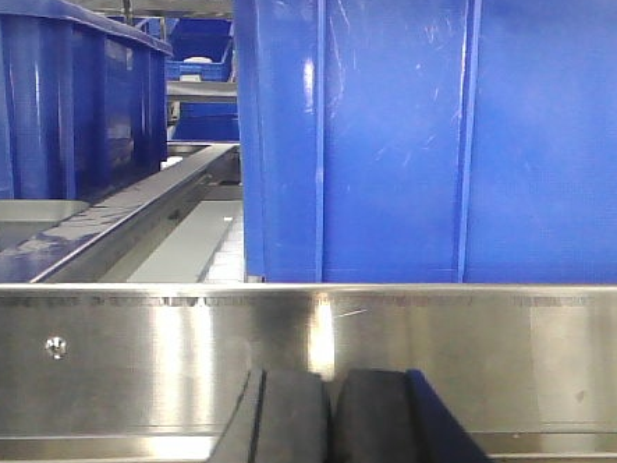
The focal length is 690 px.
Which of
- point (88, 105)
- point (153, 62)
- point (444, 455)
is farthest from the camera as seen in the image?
point (153, 62)

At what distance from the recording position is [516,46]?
0.975 feet

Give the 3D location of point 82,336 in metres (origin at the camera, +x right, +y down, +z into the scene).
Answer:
(-0.096, 0.045, 0.299)

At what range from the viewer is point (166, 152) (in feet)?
3.298

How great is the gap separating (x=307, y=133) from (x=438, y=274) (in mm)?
89

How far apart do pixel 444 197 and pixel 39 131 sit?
356mm

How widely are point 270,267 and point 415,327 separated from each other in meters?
0.073

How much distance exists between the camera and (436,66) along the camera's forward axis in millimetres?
302

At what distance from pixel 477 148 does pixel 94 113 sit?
1.473 feet

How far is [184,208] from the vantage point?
66.7cm

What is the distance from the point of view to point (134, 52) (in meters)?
0.787

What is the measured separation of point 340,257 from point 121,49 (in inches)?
19.81

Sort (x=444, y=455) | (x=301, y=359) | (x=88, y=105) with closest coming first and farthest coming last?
(x=444, y=455), (x=301, y=359), (x=88, y=105)

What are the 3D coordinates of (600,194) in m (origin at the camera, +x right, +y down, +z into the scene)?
(0.133, -0.017, 0.310)

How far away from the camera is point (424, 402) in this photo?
0.103 m

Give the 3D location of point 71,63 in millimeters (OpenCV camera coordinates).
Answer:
(-190, -135, 568)

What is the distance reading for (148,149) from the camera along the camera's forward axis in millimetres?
899

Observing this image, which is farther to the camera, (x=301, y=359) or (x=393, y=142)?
(x=393, y=142)

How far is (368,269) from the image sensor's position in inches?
12.57

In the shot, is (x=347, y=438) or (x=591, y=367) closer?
(x=347, y=438)

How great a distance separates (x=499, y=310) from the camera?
12.18 inches

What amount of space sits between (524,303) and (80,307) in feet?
0.640

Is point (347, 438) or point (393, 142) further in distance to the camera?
point (393, 142)
